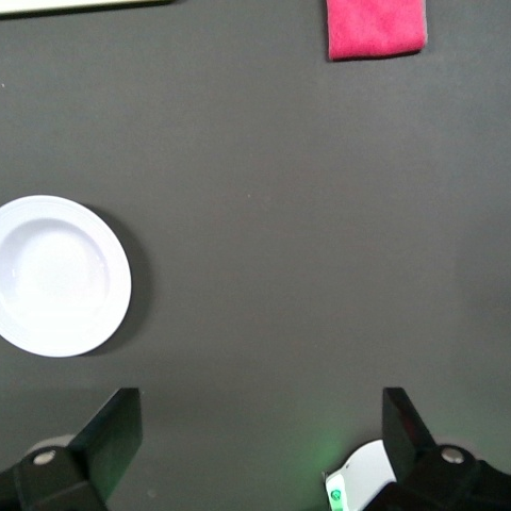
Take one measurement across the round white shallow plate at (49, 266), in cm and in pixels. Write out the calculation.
Physical size: about 22.0 cm
Edge pixels: (50, 196), (50, 356)
Size in the image = 356 - 196 = 160 px
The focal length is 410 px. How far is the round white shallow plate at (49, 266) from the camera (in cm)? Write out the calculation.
Depth = focal length * physical size / size in the image = 410 * 22.0 / 160 = 56.4 cm
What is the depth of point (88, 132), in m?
0.549
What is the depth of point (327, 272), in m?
0.567
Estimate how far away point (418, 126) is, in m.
0.532
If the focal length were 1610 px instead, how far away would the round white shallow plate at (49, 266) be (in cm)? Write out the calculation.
Depth = focal length * physical size / size in the image = 1610 * 22.0 / 160 = 221.4 cm
